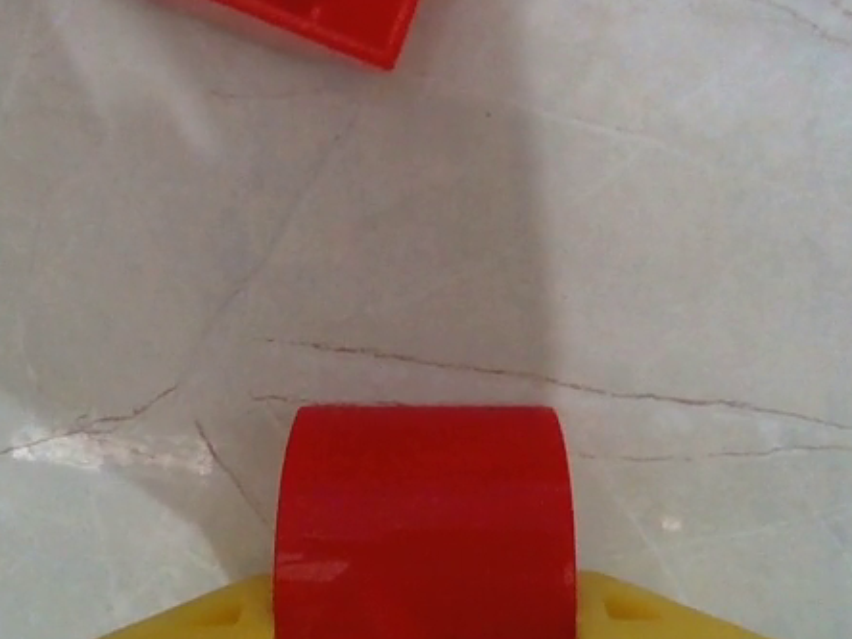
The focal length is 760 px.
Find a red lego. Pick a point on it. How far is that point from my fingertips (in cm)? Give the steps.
Where the fingertips would meet: pixel (423, 617), depth ≈ 9.3 cm
Red lego: pixel (426, 632), depth ≈ 7.5 cm
Ahead = object depth − fingertip depth = 7.5 − 9.3 = -1.8 cm
Right of the fingertips ≈ 0.0 cm
Down from the fingertips ≈ -0.5 cm
Distance = √(ahead² + right² + down²) = √((-1.8)² + 0.0² + (-0.5)²) = 1.9 cm
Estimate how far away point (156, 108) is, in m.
0.088
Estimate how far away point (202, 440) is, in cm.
9.5
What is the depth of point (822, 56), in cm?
8.4
